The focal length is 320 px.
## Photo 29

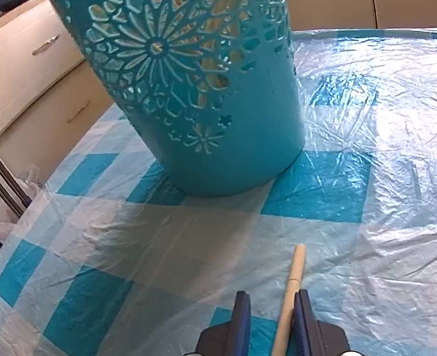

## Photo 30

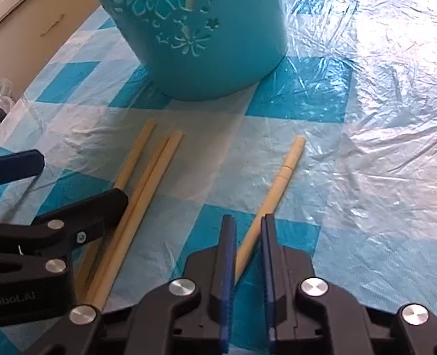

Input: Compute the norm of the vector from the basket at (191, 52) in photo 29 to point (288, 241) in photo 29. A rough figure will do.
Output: 4 inches
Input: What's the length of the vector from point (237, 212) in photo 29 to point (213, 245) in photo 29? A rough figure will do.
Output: 1 inch
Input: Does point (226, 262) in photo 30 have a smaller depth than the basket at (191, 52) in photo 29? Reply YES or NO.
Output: YES
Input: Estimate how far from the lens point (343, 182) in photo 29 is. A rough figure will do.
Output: 6 inches
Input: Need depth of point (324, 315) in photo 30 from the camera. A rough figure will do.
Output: 3 inches
